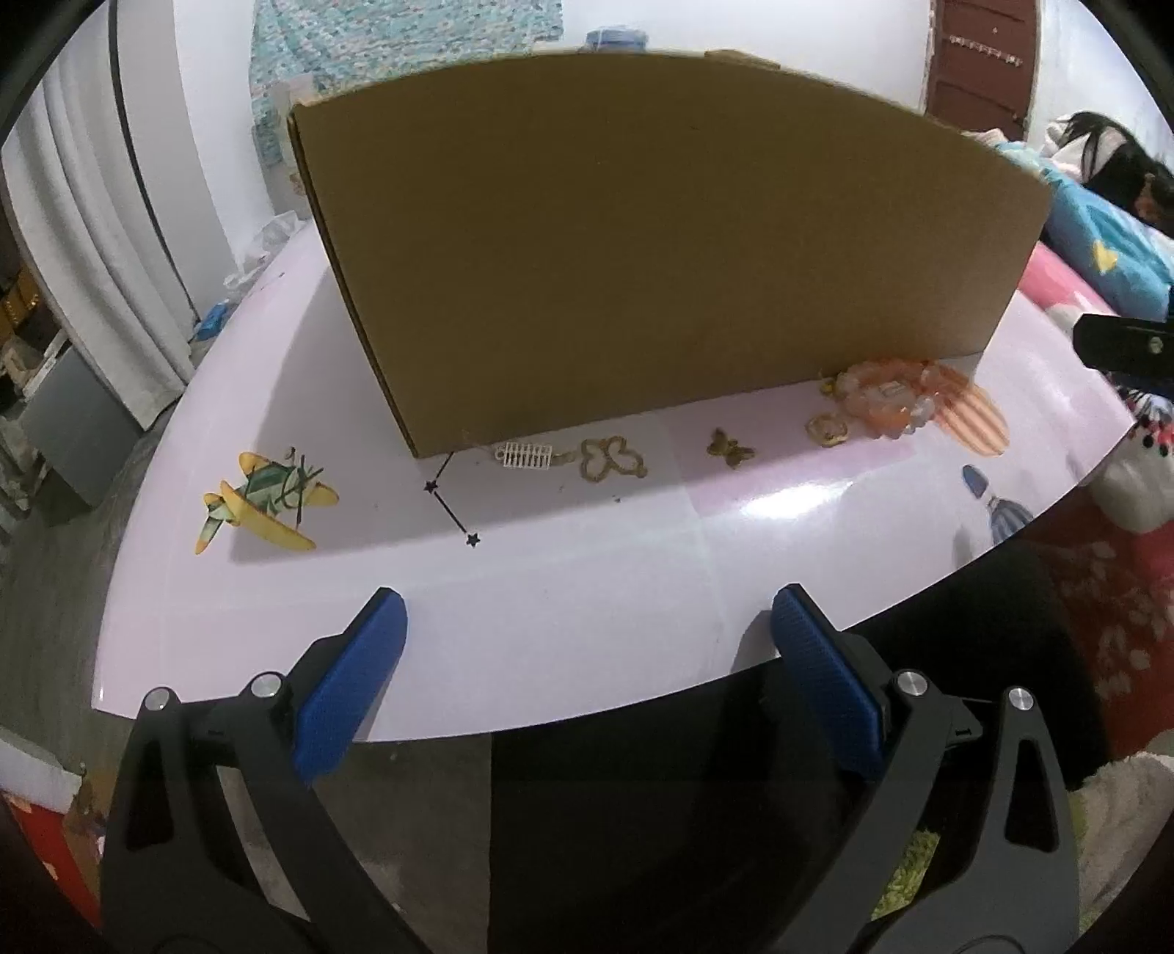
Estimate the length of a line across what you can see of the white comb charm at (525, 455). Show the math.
Physical size ≈ 2.1 cm
Endpoints: (493, 453), (552, 458)
Size in pixels = √((552 − 493)² + (458 − 453)²) = 59 px
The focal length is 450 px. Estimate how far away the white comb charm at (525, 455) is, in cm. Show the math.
Depth = focal length × physical size / size in pixels = 450 × 2.1 / 59 = 16.0 cm
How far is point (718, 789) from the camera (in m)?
0.09
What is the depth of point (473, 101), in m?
0.06
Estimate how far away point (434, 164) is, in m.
0.07
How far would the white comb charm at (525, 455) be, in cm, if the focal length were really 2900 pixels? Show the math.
Depth = focal length × physical size / size in pixels = 2900 × 2.1 / 59 = 103.2 cm
